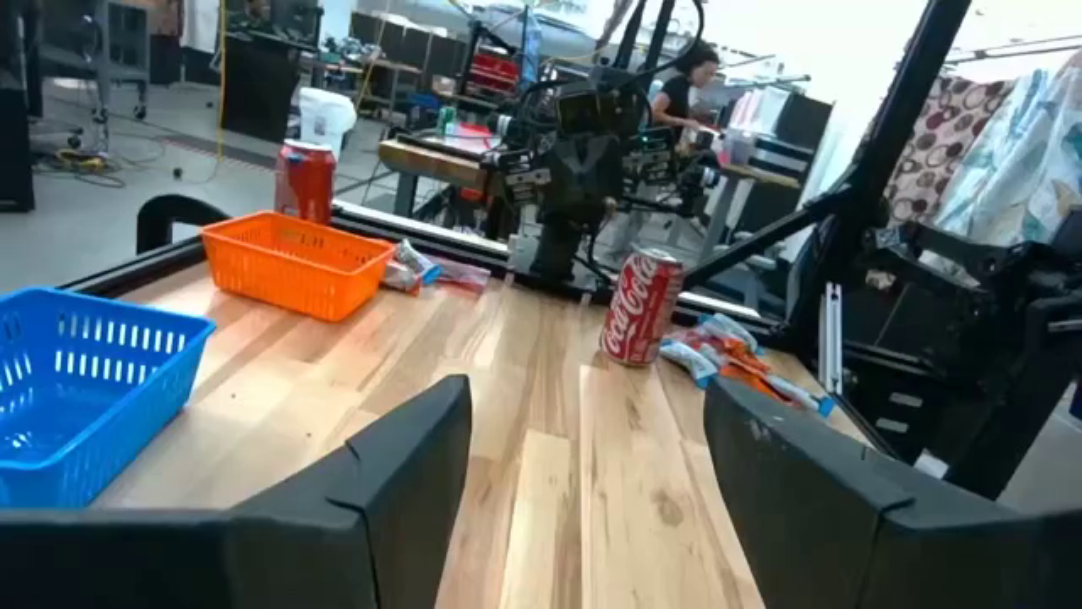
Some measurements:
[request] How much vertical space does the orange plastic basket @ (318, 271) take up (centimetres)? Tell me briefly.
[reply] It stands 5.5 cm high.
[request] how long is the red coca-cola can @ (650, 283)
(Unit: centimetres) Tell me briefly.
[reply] Around 12.6 cm long.
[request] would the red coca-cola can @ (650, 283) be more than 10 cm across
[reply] no
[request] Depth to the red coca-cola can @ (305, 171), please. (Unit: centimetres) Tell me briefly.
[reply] I'd say 63.5 cm.
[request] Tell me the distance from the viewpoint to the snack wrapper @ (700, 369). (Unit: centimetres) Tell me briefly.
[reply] Depth: 60.9 cm.
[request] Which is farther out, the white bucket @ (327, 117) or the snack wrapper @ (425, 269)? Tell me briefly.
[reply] The white bucket is the more distant one.
